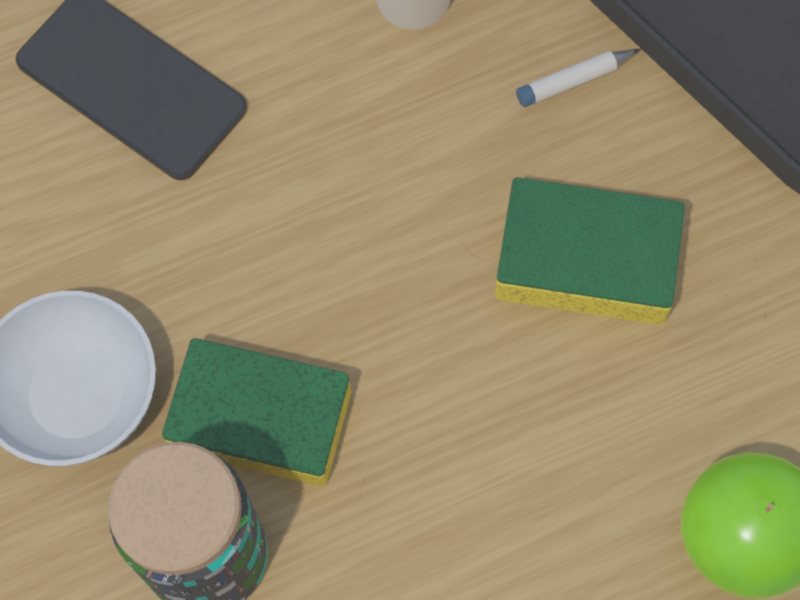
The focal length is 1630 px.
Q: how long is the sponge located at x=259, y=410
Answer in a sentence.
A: Measured along its longest side, the sponge located at x=259, y=410 is about 102mm.
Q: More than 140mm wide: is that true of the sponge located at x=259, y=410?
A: No.
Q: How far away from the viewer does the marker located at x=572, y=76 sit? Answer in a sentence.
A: The scene depth at the marker located at x=572, y=76 is 1066mm.
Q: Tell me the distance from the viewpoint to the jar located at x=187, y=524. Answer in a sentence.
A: The z-distance from the camera to the jar located at x=187, y=524 is 845mm.
